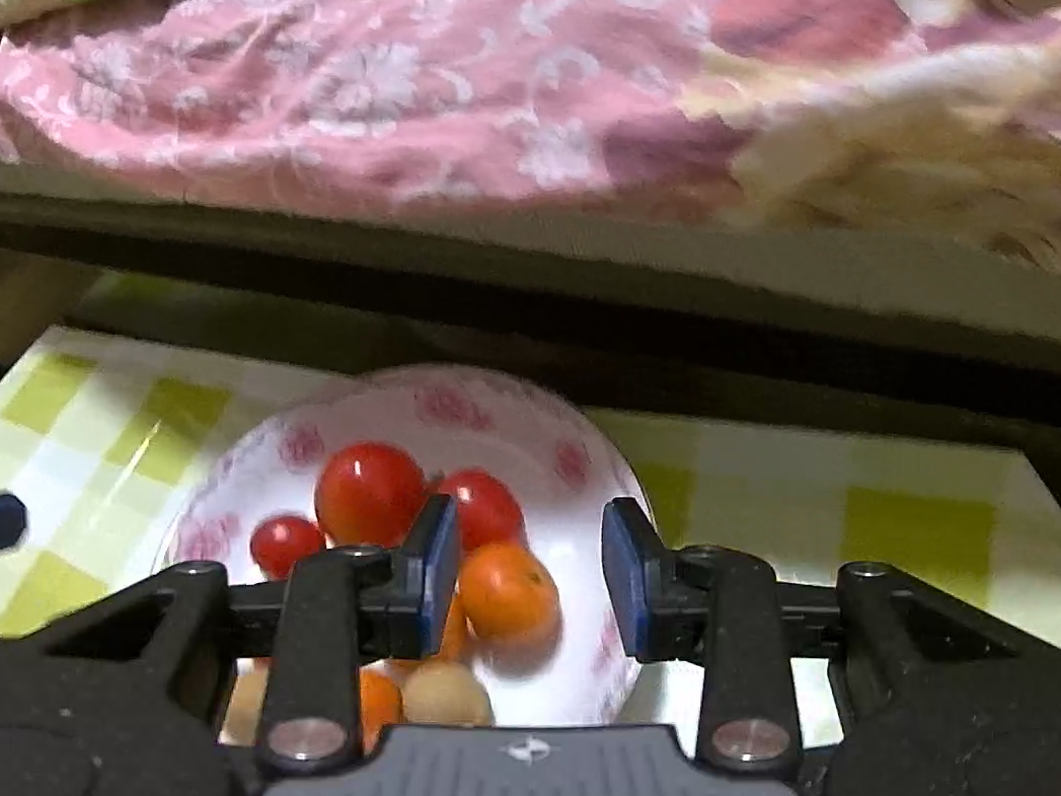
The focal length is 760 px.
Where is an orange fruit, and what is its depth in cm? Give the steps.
Location: (508, 594)
Edges: (464, 607), (553, 579)
Apparent size = sqrt((553 - 464)**2 + (607 - 579)**2) = 93 px
Actual size ~ 2.9 cm
Depth = focal length * actual size / apparent size = 760 * 2.9 / 93 = 23.7 cm
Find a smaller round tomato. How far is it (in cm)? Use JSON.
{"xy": [282, 539], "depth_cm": 25.2}
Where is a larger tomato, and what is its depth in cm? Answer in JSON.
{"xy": [372, 489], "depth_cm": 24.9}
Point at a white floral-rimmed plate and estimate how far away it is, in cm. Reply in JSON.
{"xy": [502, 425], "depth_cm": 28.4}
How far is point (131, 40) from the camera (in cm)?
29.8
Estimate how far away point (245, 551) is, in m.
0.272
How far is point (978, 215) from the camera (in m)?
0.176
